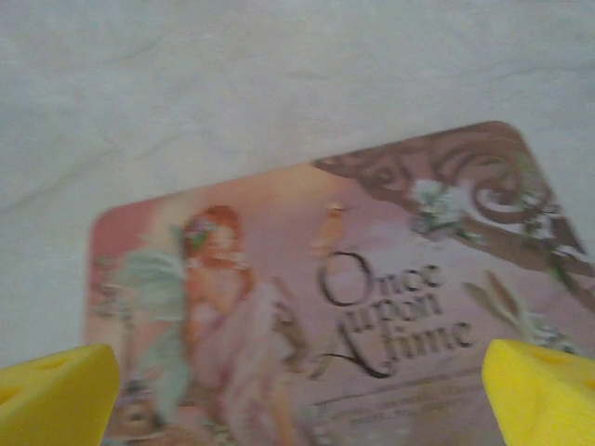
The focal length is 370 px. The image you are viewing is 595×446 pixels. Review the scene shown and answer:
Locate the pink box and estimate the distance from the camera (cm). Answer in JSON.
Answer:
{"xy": [307, 308], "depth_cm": 17.2}

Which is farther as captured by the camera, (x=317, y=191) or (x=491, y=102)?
(x=491, y=102)

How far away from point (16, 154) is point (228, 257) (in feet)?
0.983

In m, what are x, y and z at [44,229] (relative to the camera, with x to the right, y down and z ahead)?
(-0.215, 0.004, 0.312)

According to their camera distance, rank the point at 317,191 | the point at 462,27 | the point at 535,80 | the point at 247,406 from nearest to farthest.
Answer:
the point at 247,406
the point at 317,191
the point at 535,80
the point at 462,27

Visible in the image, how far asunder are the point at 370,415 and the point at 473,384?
0.148 feet

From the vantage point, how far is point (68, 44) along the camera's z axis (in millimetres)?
407

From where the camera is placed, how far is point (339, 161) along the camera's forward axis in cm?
20.1

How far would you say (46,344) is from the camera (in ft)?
0.888

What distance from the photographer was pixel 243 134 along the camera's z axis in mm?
324

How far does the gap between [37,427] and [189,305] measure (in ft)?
0.368

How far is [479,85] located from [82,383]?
1.140 ft

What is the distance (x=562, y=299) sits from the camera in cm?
16.0

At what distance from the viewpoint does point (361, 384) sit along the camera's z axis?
156 mm

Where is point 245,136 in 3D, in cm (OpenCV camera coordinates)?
(-4.2, -7.8, 32.3)

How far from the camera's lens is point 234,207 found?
0.198 metres

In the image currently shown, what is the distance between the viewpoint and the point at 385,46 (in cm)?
34.3

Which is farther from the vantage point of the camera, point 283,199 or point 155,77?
point 155,77
